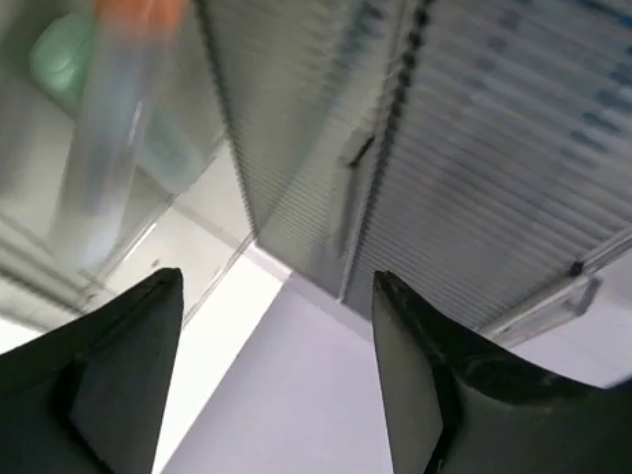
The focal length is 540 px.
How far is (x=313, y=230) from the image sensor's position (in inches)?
7.73

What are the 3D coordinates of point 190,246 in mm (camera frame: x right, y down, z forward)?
(-83, 6, 352)

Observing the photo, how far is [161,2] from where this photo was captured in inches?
5.07

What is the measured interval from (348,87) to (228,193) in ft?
0.847

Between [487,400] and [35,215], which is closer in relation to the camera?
[487,400]

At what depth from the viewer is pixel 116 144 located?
0.150 meters

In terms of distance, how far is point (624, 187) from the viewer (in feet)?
0.291

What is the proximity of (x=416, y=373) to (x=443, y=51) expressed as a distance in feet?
0.175

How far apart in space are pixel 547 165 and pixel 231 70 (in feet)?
0.257

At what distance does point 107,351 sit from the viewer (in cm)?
9.1

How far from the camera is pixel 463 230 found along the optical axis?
12.7 cm

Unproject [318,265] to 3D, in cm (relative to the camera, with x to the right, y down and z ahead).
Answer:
(0.1, 1.2, 23.2)

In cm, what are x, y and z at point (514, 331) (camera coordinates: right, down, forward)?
(5.4, 2.6, 14.9)

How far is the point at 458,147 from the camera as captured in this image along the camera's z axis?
0.343ft

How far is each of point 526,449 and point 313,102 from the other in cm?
8.9

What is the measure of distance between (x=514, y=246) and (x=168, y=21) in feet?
0.329

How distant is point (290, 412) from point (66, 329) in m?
0.655

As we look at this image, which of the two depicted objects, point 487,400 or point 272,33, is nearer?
point 487,400

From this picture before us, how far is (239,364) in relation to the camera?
0.735 metres

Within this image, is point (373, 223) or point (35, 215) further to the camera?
point (35, 215)

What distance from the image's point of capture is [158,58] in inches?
5.54

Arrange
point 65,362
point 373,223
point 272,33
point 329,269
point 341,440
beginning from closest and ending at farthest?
point 65,362 → point 272,33 → point 373,223 → point 329,269 → point 341,440

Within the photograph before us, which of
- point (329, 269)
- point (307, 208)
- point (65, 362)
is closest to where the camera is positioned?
point (65, 362)
